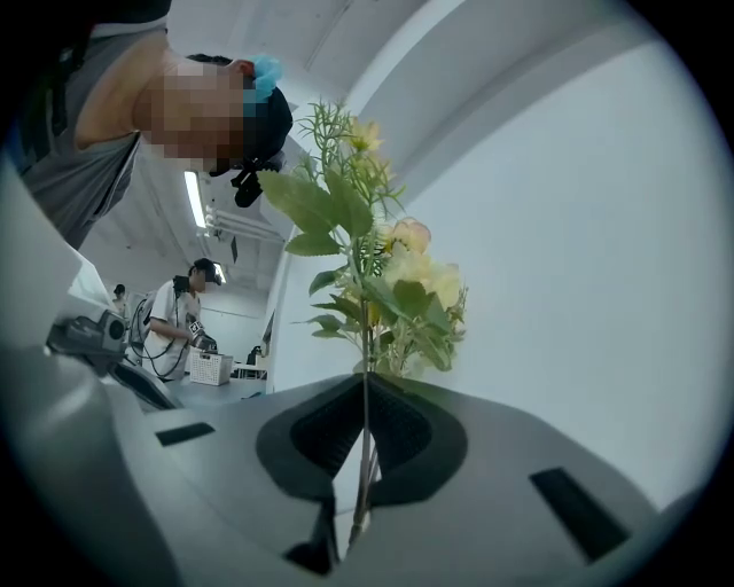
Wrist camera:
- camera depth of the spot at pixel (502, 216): 17 centimetres
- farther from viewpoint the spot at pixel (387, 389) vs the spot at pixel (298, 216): the spot at pixel (298, 216)
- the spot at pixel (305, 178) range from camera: 10 centimetres
